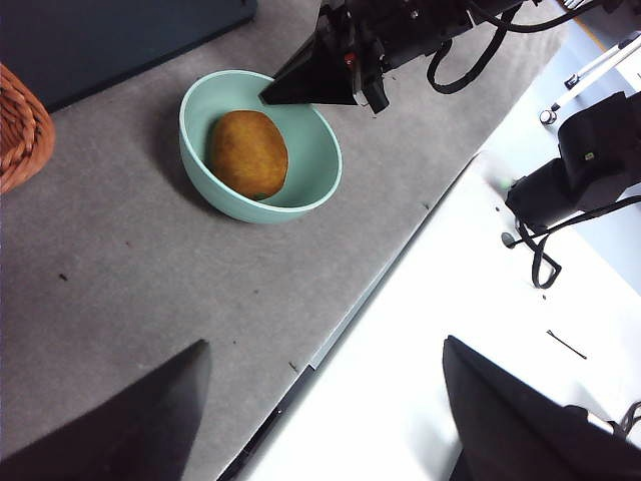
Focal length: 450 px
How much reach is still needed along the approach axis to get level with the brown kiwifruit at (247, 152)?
0.215 m
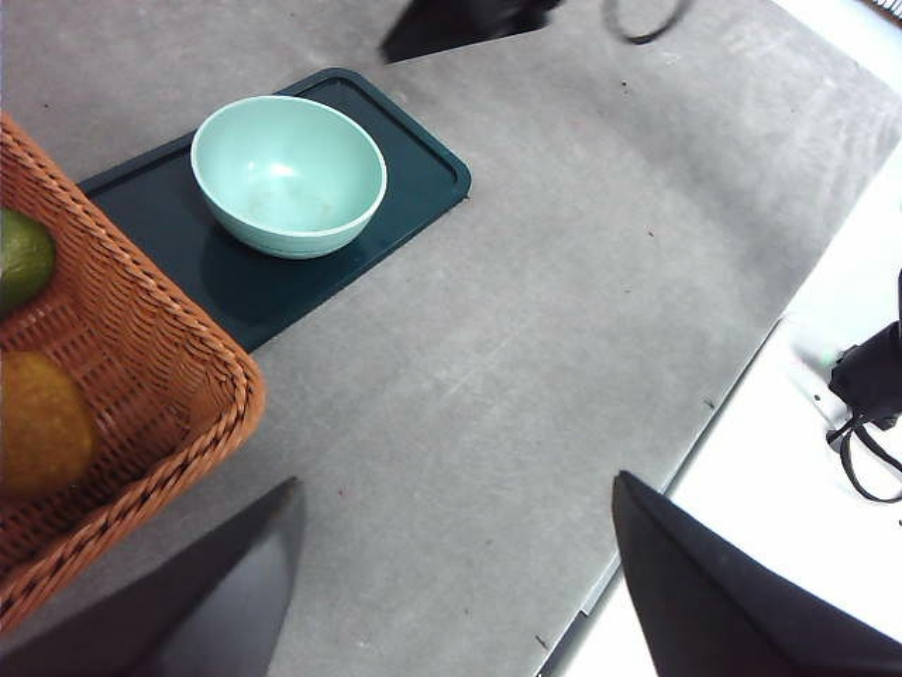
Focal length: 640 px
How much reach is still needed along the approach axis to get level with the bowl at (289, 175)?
0.378 m
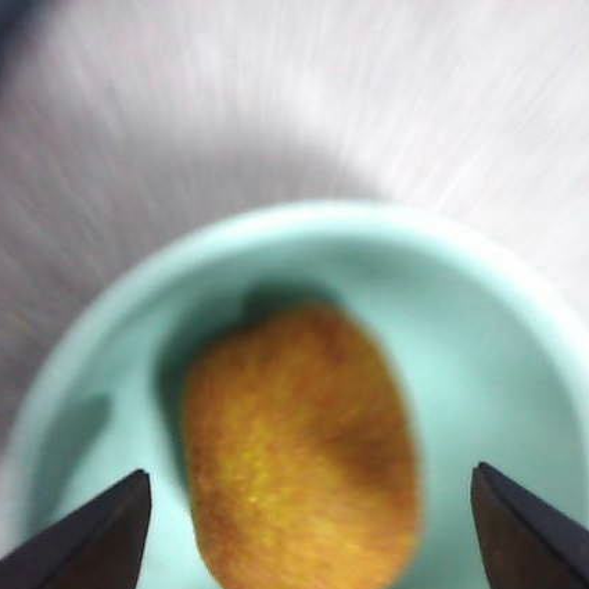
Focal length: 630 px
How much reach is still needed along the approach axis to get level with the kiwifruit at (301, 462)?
0.006 m
